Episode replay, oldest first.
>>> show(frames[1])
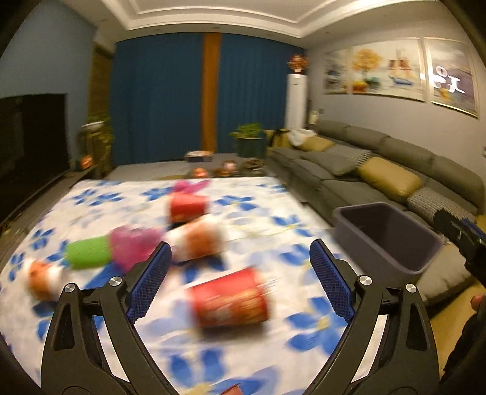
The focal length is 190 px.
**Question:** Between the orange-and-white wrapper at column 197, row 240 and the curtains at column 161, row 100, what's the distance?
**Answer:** My estimate is 326 cm.

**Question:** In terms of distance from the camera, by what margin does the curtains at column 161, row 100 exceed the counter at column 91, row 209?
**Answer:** Around 233 cm, I think.

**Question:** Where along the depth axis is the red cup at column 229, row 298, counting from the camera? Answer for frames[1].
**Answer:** Its depth is about 17 cm.

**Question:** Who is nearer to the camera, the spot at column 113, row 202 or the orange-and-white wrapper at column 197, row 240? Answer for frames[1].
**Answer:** Closer: the orange-and-white wrapper at column 197, row 240

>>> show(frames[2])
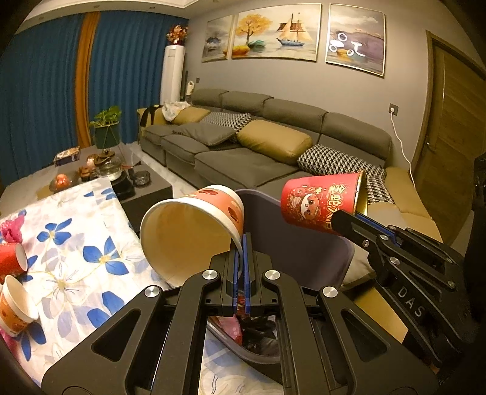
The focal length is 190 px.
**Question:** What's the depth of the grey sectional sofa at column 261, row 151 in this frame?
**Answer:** 159 cm, roughly.

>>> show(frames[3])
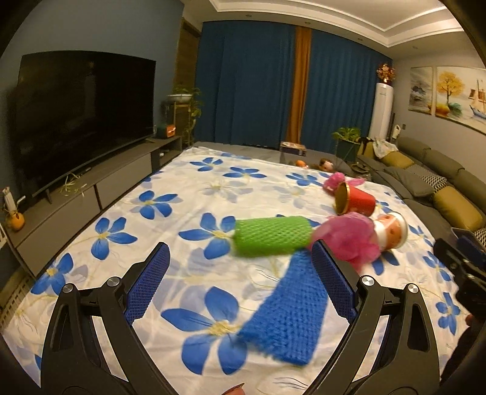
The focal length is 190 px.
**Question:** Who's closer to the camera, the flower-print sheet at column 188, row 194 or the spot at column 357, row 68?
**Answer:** the flower-print sheet at column 188, row 194

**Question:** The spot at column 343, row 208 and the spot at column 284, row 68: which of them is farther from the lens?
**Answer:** The spot at column 284, row 68.

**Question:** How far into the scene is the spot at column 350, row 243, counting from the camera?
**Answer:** 21 cm.

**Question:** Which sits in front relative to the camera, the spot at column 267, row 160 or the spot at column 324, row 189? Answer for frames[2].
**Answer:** The spot at column 324, row 189 is closer.

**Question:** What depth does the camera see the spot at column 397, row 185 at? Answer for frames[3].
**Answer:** Looks like 136 cm.

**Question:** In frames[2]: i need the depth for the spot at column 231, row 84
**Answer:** 222 cm or so.

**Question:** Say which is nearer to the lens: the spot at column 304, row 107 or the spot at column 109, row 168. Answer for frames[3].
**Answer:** The spot at column 109, row 168 sits closer.

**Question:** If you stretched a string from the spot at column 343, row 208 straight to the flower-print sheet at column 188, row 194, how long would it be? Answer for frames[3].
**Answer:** Close to 33 cm.

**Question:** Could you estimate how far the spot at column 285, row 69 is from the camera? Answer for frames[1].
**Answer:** Approximately 293 cm.

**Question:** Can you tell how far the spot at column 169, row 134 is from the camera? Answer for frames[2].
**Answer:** Depth: 187 cm.

